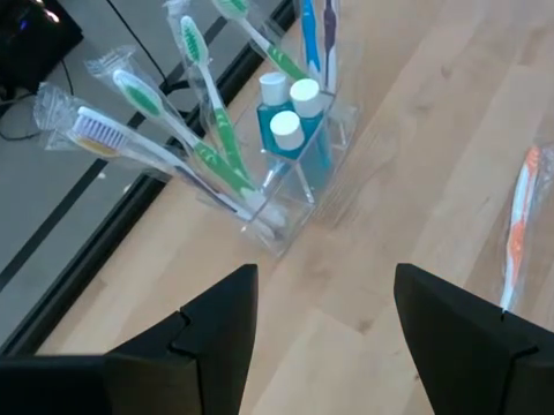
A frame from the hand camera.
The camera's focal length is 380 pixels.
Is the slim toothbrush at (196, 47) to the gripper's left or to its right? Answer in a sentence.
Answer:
The slim toothbrush at (196, 47) is positioned to the gripper's left.
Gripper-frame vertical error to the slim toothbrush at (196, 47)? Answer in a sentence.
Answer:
The gripper's vertical error to the slim toothbrush at (196, 47), expressed in its own frame, is 74 mm up.
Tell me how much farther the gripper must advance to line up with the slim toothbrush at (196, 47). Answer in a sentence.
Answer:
Along the gripper's pointing direction, the slim toothbrush at (196, 47) lies ahead of the fingertips by 183 mm.
